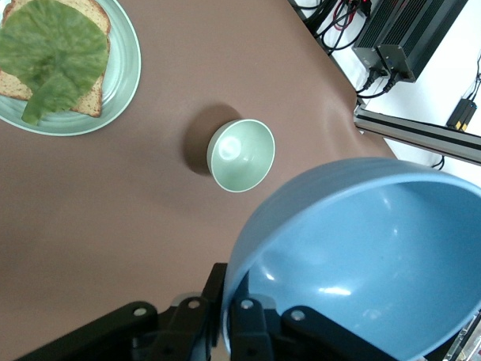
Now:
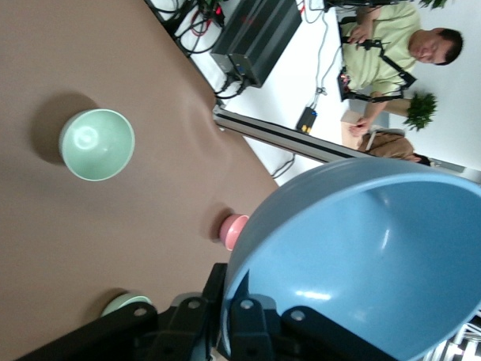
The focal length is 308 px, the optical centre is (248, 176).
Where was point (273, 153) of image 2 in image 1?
[417, 155]
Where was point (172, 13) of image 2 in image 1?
[314, 8]
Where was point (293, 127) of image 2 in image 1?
[444, 124]
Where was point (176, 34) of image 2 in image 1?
[318, 31]
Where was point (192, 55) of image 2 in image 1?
[333, 53]
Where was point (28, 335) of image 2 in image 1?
hidden
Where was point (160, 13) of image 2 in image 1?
[302, 10]
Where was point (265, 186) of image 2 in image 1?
hidden
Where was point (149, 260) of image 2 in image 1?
hidden
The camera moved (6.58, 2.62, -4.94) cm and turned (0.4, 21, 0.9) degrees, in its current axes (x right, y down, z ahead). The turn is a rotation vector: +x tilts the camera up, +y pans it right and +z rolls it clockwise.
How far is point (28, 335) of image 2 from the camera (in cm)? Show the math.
Same point in image 1: hidden, so can't triangulate
Depth: about 62.3 cm
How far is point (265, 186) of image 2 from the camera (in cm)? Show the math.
Same point in image 1: hidden, so can't triangulate
Depth: about 126.2 cm
